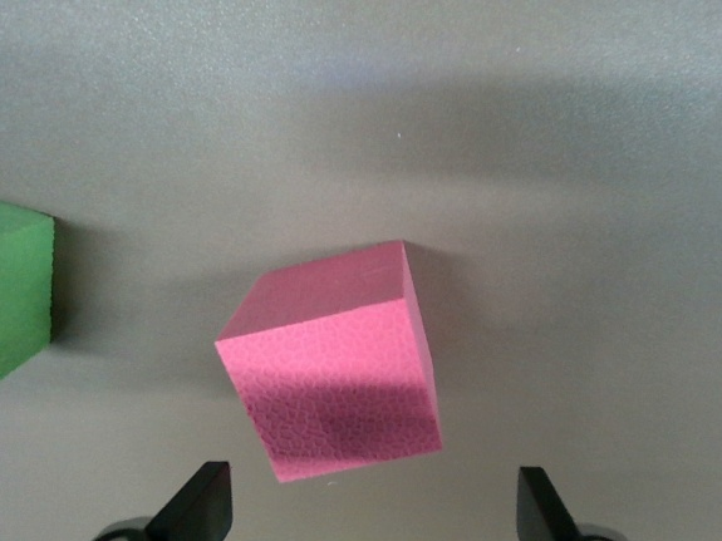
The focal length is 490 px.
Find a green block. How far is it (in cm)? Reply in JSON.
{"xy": [21, 288], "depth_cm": 18.0}
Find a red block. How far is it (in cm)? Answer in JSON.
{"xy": [338, 362], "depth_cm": 15.2}
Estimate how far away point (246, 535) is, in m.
0.26
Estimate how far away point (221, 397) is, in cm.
22.5
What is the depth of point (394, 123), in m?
0.18
